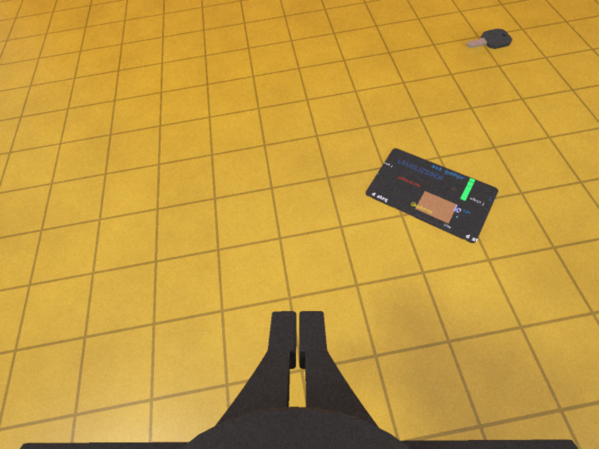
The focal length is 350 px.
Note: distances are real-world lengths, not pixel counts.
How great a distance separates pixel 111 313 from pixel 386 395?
0.613 feet

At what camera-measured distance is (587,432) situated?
0.623ft

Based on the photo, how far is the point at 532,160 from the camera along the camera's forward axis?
0.913ft

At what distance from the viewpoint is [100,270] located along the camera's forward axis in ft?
0.845

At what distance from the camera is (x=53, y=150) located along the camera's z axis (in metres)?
0.320

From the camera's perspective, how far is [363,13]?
38.9 centimetres

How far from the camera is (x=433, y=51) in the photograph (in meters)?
0.350

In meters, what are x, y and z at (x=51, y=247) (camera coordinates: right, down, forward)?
(-0.189, 0.018, 0.270)

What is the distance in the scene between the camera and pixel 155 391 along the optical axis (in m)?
0.215

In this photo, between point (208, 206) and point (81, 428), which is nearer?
point (81, 428)

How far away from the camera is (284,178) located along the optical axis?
0.287m

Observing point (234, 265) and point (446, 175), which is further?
point (446, 175)

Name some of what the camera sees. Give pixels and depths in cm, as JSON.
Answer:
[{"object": "card", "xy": [433, 194], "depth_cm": 26.9}, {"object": "key", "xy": [492, 39], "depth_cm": 34.7}]

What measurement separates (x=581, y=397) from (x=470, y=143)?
18.9cm

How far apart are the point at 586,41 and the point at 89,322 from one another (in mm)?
496

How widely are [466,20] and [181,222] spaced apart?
0.355 meters

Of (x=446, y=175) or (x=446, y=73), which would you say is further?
(x=446, y=73)

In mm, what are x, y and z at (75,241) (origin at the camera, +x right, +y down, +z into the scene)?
(-172, 13, 271)
